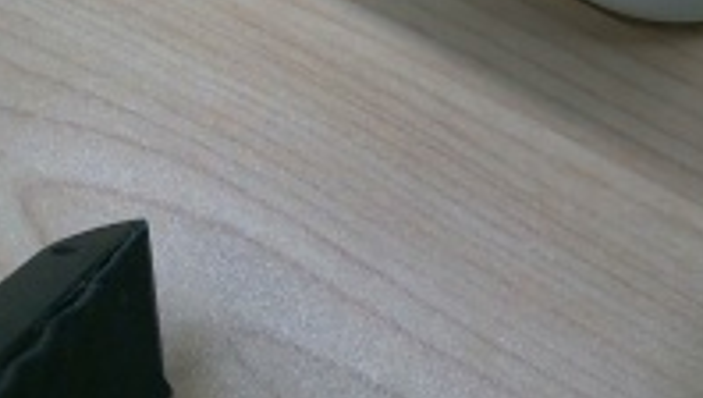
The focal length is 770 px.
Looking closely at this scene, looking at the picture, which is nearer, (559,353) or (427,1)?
(559,353)

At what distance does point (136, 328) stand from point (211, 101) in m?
0.048

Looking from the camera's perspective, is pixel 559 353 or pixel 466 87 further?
pixel 466 87

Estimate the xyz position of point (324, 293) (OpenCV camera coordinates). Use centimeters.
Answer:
(-0.3, 1.3, 10.7)

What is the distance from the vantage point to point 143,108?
12.3 cm

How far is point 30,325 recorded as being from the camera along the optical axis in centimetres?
6.9

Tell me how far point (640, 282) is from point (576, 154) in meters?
0.022

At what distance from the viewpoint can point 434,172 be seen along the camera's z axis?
4.52 inches

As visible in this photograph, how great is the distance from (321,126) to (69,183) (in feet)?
0.125

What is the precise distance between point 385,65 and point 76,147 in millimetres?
49

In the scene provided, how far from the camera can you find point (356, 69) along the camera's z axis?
0.124 meters

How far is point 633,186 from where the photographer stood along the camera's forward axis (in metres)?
0.112

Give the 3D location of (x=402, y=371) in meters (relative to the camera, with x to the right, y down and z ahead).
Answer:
(0.007, 0.023, 0.101)

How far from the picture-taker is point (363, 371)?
0.101 meters

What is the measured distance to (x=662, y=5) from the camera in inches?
4.56

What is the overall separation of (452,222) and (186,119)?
44mm

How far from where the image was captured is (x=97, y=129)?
12.2 centimetres

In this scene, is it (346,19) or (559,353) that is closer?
(559,353)

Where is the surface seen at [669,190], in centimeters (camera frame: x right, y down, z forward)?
(4.7, -0.1, 11.1)

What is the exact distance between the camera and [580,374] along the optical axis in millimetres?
99

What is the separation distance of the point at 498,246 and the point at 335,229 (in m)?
0.023
